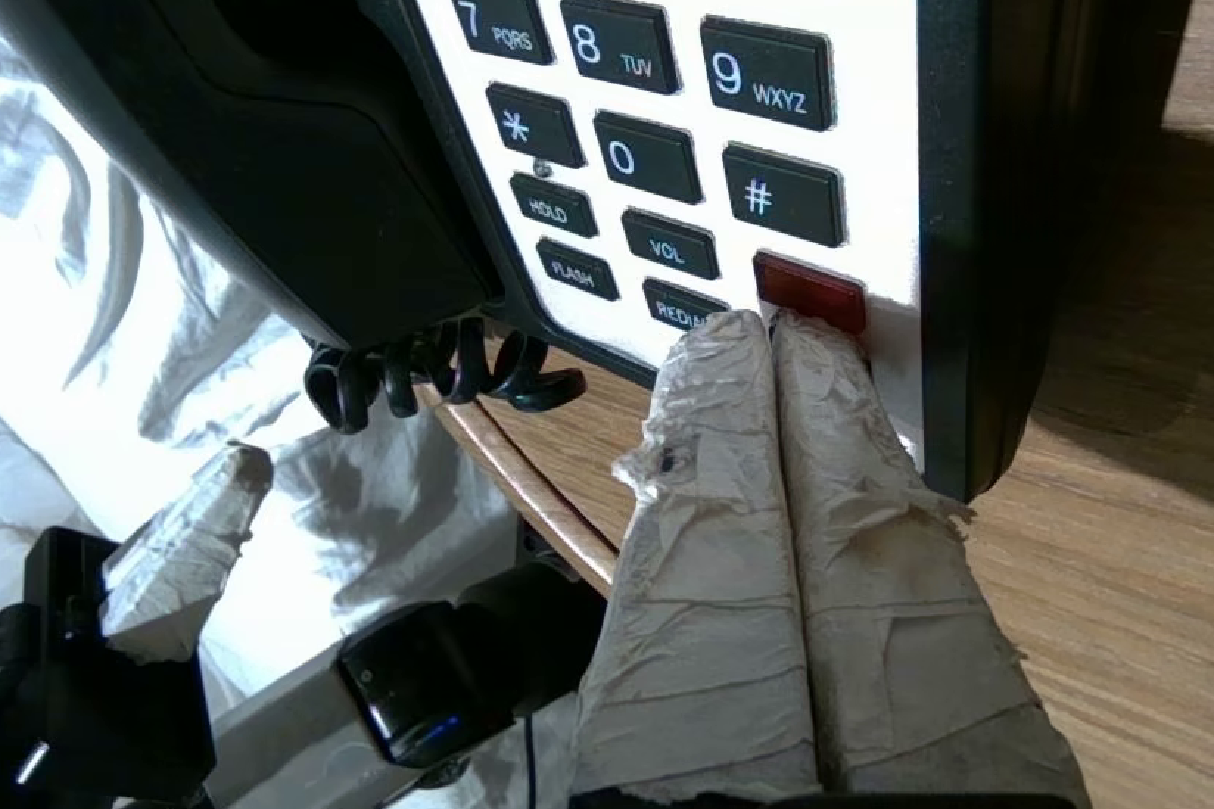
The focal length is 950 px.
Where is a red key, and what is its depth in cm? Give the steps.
Pixel: (811, 292)
Edge pixels: (754, 270), (867, 314)
Span in the image = sqrt((867 - 754)^2 + (314 - 270)^2) = 121 px
True span: about 1.6 cm
Distance = focal length * true span / span in the image = 950 * 1.6 / 121 = 12.6 cm
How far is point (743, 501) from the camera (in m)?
0.09
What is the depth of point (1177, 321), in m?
0.13
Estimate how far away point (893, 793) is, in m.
0.06
